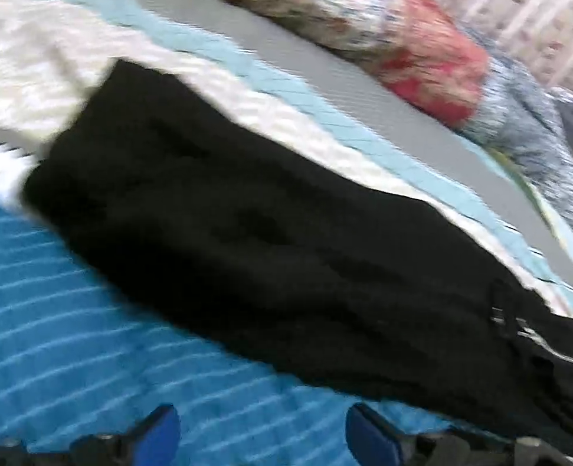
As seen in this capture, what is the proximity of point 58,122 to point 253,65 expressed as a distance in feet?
0.984

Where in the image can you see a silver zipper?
(536, 339)

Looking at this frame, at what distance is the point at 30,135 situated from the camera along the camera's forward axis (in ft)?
0.785

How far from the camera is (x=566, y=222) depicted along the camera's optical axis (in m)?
0.879

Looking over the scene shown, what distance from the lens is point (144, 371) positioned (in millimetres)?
182

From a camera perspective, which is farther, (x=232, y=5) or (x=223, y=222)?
(x=232, y=5)

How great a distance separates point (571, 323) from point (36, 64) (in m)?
0.616

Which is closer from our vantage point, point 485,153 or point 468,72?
point 468,72

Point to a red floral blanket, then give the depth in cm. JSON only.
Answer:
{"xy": [346, 5], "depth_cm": 65.5}

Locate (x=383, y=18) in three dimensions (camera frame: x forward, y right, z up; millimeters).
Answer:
(677, 165, 373)

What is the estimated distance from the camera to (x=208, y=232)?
0.710 ft

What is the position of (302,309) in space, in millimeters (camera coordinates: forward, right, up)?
(235, 9, -41)

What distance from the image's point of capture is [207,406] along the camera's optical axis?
0.614 ft

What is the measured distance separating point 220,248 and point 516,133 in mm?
854

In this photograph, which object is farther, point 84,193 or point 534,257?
point 534,257

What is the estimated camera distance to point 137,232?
7.67 inches

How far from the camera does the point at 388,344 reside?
0.256m

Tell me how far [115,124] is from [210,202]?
0.251 feet

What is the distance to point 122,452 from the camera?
3.51 inches
